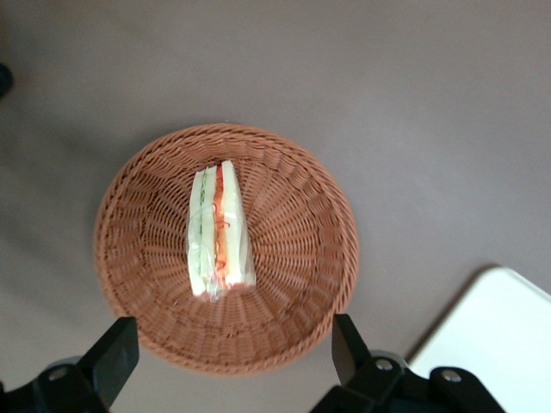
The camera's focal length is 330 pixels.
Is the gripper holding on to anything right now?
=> No, its jaws are open and nothing is between them.
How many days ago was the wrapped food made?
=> The photo can't show how long ago it was made.
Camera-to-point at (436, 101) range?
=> Close to 39.8 centimeters.
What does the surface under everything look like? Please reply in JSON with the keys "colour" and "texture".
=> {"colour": "grey", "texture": "smooth"}
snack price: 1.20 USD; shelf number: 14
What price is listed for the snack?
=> 1.20 USD
